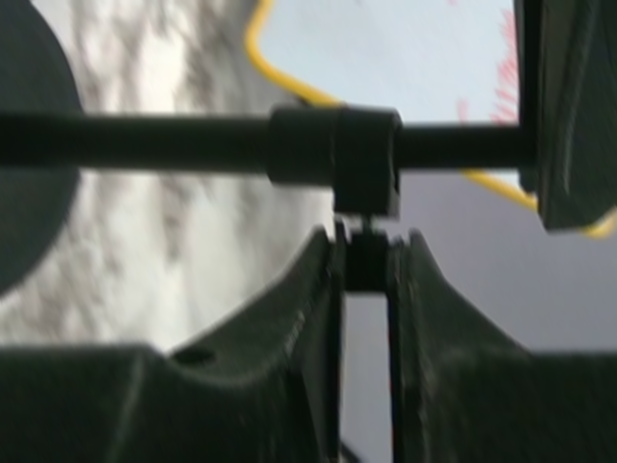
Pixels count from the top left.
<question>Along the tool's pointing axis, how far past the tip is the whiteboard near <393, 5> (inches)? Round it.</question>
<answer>~11 inches.</answer>
